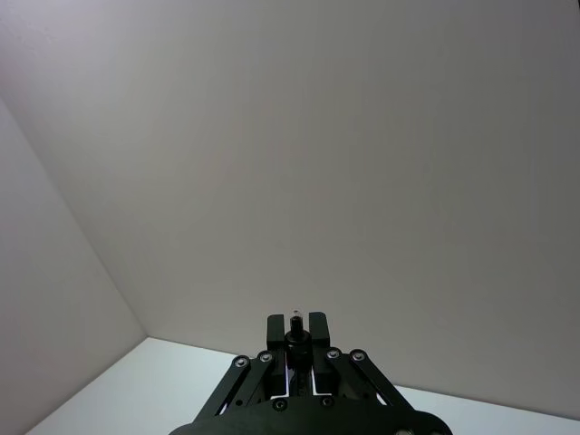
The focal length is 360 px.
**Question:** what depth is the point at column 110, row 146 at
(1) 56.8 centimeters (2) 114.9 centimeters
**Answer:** 1

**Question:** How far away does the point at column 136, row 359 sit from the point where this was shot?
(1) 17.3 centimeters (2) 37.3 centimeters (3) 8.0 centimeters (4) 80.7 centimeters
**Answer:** 4

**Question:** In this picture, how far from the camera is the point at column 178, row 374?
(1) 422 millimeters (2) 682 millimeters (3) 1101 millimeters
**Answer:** 2

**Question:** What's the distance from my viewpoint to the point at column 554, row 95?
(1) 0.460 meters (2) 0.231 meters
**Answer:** 2

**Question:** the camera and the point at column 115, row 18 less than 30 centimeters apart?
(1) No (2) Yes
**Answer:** 1

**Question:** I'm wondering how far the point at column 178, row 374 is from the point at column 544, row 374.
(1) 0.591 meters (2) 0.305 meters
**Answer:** 1

